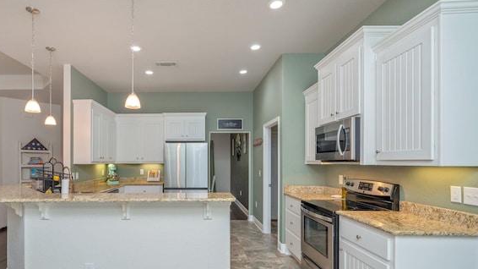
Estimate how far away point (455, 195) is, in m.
1.808
